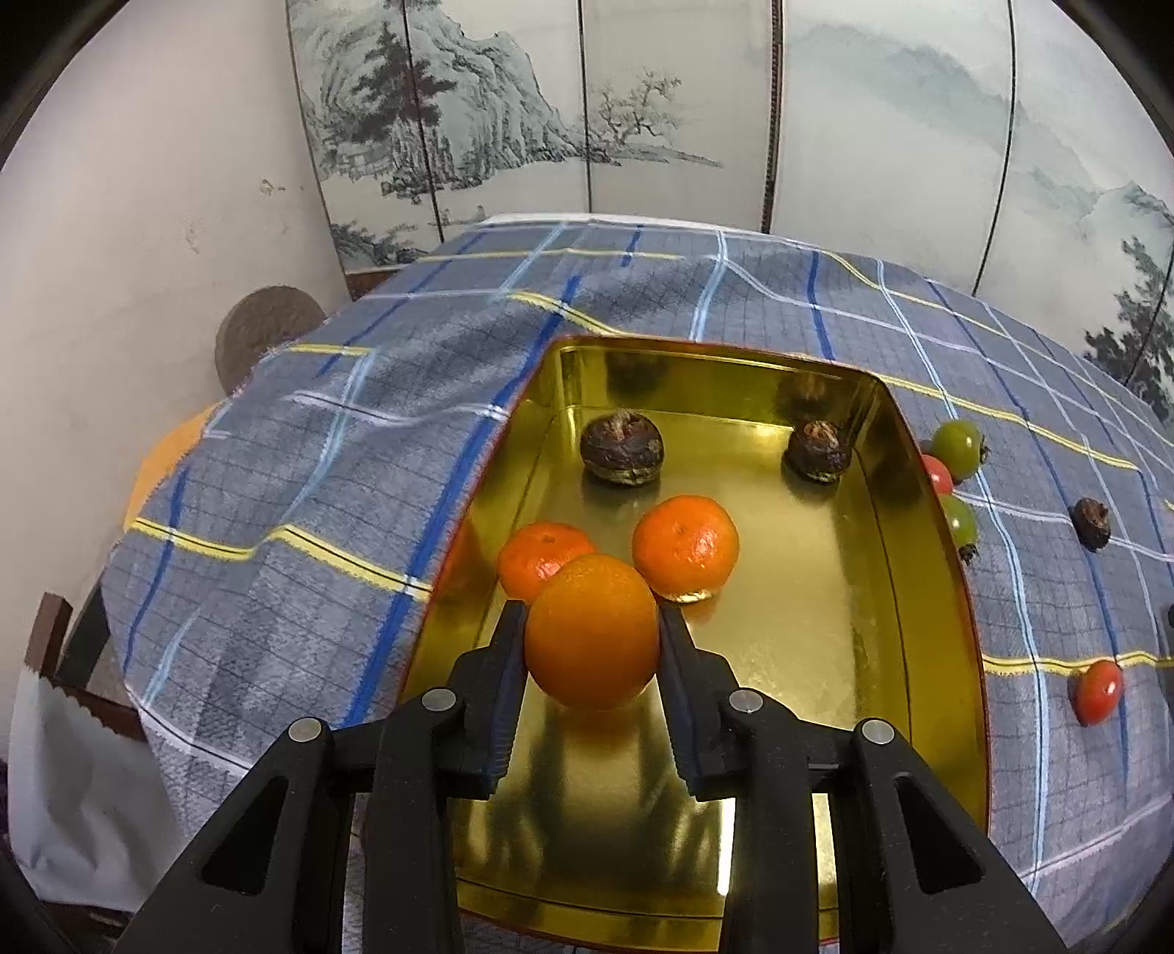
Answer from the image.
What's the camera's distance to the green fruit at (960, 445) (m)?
0.19

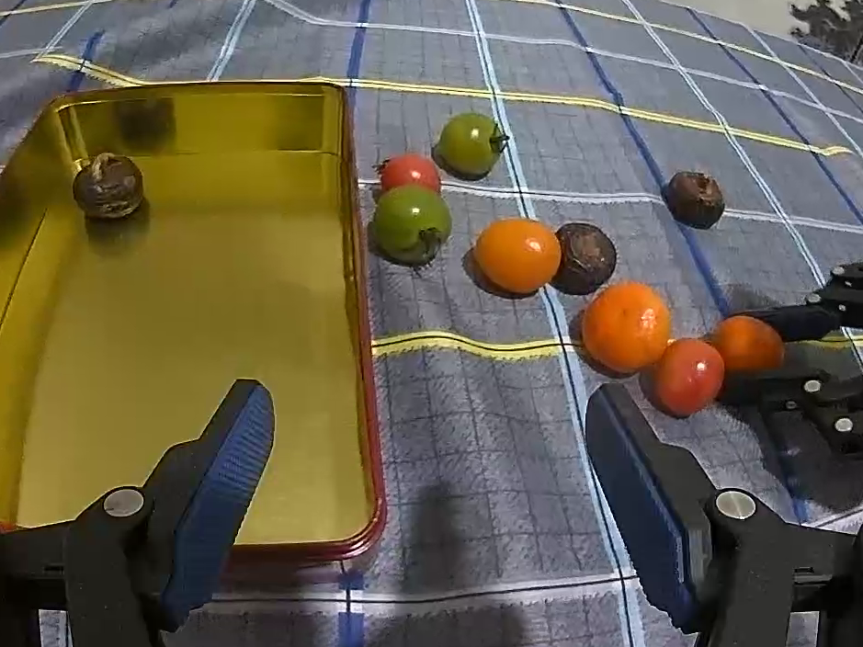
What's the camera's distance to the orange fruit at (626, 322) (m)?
0.23

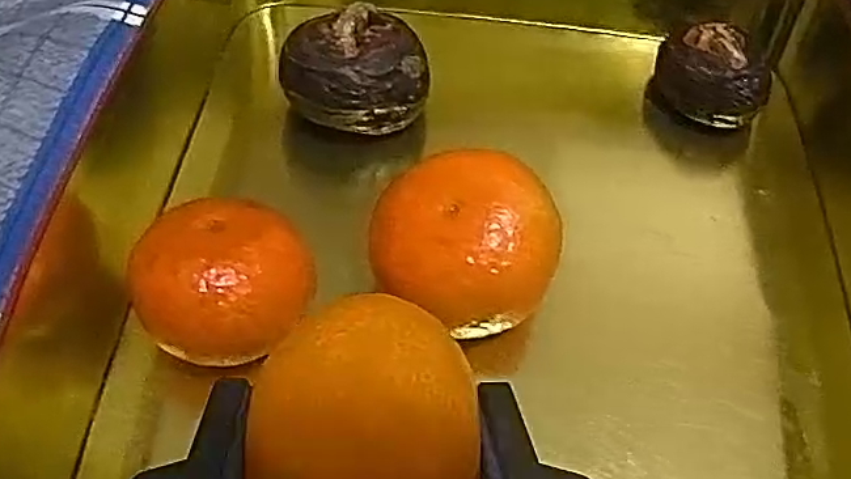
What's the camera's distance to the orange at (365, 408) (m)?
0.10

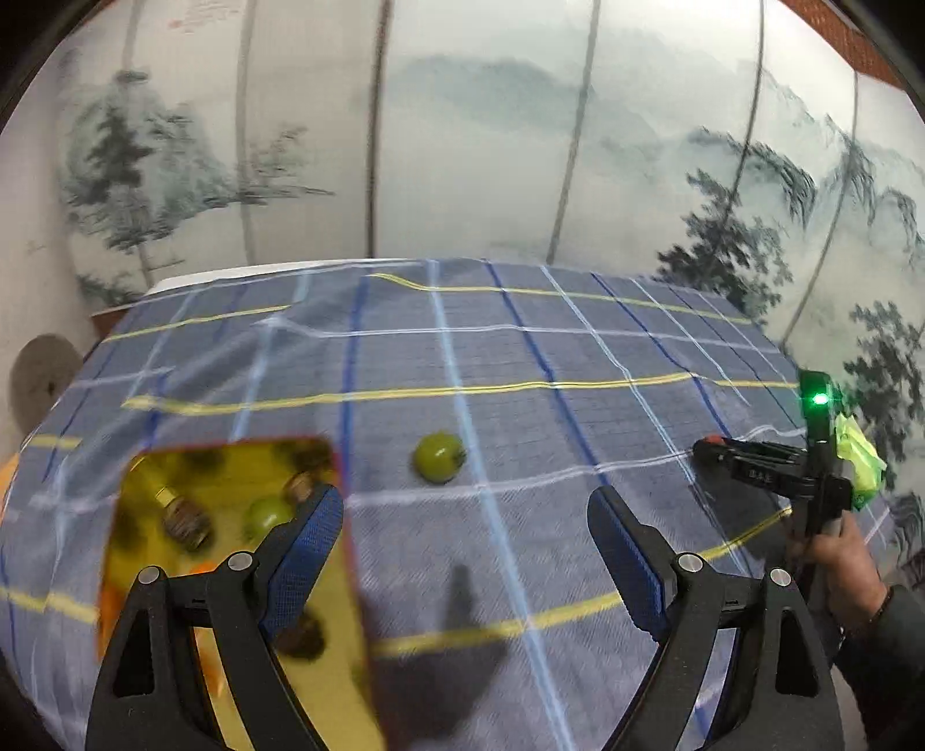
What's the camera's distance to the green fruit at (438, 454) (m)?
0.25

